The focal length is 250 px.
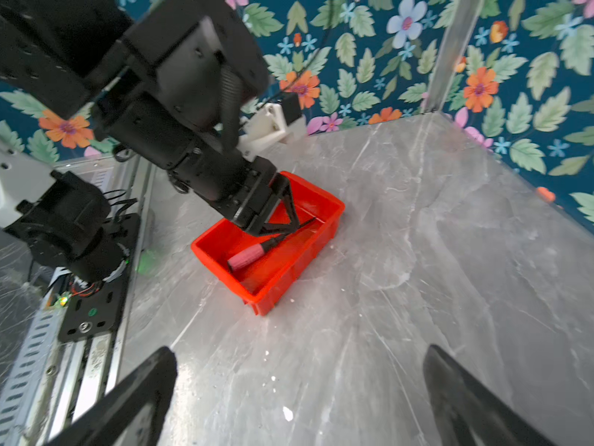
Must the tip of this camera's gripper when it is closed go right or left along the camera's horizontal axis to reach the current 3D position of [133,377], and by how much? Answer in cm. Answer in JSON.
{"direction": "left", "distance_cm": 4.8}

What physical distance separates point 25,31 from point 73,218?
218mm

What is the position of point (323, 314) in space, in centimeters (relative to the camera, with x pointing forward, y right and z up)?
(33.8, 3.6, -11.4)

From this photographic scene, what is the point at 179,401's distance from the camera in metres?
0.286

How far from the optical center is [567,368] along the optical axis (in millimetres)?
290

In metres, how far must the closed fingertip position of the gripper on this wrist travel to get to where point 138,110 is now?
0.178

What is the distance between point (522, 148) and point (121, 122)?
0.632 meters

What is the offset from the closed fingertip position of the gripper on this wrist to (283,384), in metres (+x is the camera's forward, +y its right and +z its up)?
(0.196, -0.013, -0.125)

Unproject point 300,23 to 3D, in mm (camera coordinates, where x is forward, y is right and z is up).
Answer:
(487, 8, 373)

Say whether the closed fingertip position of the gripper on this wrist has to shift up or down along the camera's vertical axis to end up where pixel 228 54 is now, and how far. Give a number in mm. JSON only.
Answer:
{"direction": "up", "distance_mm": 142}

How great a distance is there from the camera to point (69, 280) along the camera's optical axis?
0.367 m

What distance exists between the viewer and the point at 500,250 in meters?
0.384

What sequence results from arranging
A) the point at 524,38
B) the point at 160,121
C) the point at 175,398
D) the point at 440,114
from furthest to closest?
the point at 440,114 → the point at 524,38 → the point at 175,398 → the point at 160,121

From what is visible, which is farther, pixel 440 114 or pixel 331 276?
pixel 440 114

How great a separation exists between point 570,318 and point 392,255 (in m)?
0.220

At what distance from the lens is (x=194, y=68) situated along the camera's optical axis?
0.147 meters

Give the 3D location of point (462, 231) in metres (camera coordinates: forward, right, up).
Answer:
(0.408, 0.268, -0.012)

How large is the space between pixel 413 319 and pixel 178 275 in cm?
33.7

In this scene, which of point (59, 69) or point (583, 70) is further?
point (583, 70)

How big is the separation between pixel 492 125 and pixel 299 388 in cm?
59.4

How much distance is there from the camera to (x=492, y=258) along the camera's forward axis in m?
0.377

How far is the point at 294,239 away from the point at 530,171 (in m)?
0.461

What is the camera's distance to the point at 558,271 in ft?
1.181

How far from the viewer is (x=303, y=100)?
59.4 centimetres

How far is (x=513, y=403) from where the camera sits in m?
0.274

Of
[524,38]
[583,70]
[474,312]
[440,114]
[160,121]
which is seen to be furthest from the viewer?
[440,114]
